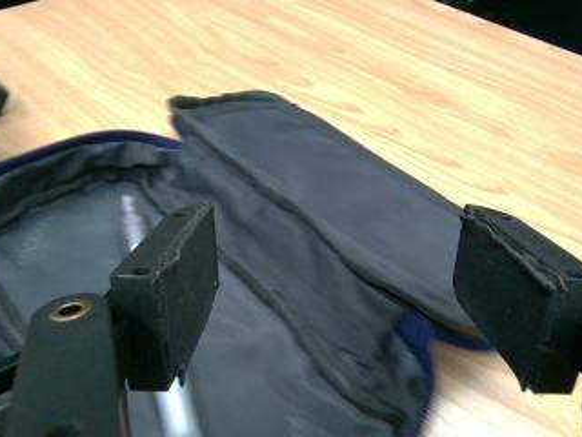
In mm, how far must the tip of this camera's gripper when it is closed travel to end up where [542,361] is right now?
57

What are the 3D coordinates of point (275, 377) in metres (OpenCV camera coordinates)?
(-0.006, 0.066, 0.165)

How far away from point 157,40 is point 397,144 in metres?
0.235

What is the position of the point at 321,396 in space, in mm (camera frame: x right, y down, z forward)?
(12, 73, 162)

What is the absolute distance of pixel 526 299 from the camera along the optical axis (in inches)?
2.86

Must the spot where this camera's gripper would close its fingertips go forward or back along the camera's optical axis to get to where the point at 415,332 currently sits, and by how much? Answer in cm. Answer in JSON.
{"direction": "forward", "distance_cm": 3.7}

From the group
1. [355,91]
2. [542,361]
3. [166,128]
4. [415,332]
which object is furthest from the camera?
[355,91]

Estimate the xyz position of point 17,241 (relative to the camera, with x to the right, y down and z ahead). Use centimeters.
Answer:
(-13.5, 1.1, 19.9)

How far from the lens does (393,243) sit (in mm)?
178

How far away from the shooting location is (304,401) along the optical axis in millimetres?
160

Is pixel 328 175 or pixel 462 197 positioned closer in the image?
pixel 328 175

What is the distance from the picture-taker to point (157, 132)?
275 millimetres

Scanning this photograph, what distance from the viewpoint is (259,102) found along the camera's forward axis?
0.899 ft

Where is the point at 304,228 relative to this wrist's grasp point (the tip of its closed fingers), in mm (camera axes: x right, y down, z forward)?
(-7, -2, 68)

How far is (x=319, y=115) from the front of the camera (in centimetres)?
29.2

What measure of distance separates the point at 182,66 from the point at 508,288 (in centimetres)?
31.7

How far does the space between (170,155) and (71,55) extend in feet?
0.609

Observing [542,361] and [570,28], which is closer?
[542,361]

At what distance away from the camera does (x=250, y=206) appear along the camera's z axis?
0.643 ft

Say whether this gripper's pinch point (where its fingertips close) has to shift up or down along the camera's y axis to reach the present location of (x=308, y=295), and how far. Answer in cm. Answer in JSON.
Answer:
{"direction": "down", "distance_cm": 2.9}

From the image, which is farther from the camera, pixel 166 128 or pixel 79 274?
pixel 166 128

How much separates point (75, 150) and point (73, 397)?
18.8 cm

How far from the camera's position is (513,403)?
166 mm

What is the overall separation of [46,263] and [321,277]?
0.133 metres

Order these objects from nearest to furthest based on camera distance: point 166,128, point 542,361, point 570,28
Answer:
1. point 542,361
2. point 166,128
3. point 570,28

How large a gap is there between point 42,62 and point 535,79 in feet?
1.372

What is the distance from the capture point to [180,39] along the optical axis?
358mm
